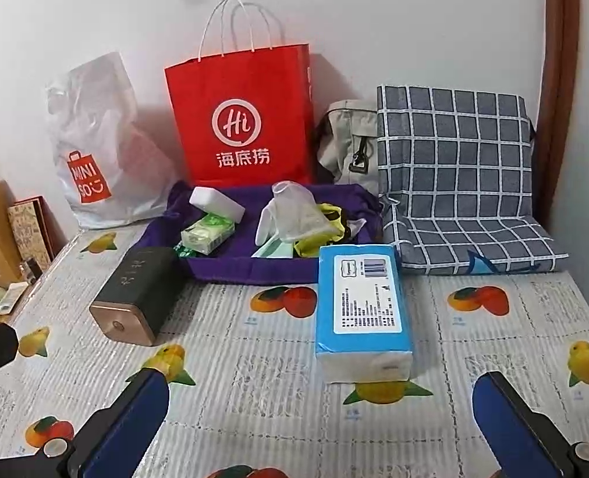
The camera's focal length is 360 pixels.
### I'm trying to figure out if the purple cloth bag at column 256, row 266 or the spot at column 358, row 313 is closer to the camera. Which?
The spot at column 358, row 313

### Compare the spot at column 239, row 204 with the dark green tin at column 134, row 295: which one is closer to the camera?
The dark green tin at column 134, row 295

### What distance is the spot at column 490, row 161 from the camera at?
Around 0.512 m

### Where along the depth axis is the blue tissue pack at column 364, row 312, counting from the camera?
Around 0.337 m

### Compute the norm of the vector from the spot at column 61, row 204 to the dark green tin at column 134, row 295.
Around 0.694 m

### Using depth, how far is the blue tissue pack at column 364, row 312 from the purple cloth bag at column 256, row 266?
Around 0.173 m

